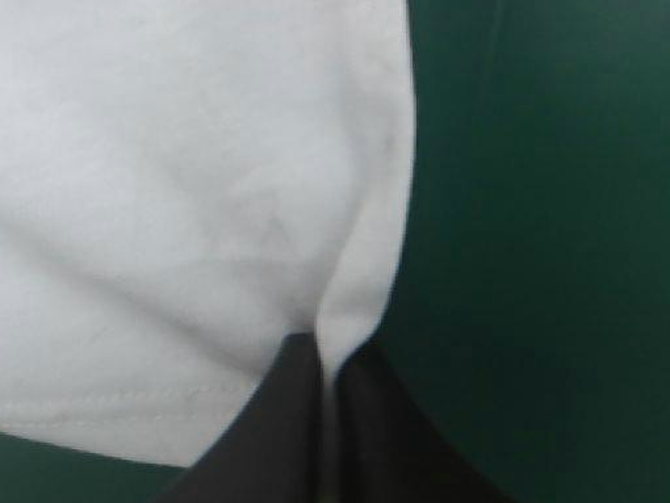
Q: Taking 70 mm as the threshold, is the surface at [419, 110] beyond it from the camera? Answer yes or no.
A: yes
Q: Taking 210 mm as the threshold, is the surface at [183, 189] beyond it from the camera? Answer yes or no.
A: no
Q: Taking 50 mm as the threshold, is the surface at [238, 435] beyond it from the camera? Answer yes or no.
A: yes
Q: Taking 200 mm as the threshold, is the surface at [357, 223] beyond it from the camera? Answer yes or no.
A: no
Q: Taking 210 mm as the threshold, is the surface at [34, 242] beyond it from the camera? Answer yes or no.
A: no
